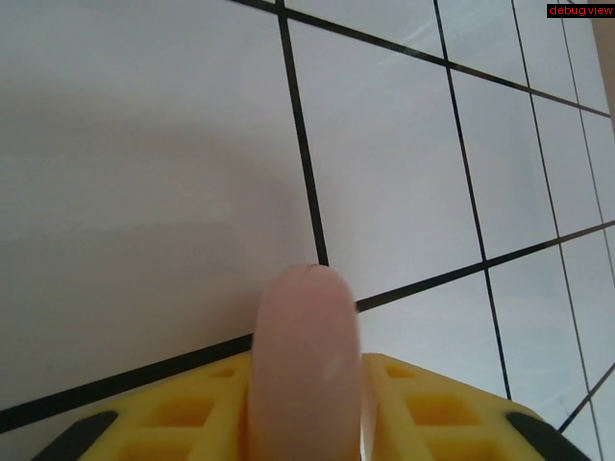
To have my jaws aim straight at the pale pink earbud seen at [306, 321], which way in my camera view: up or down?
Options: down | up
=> up
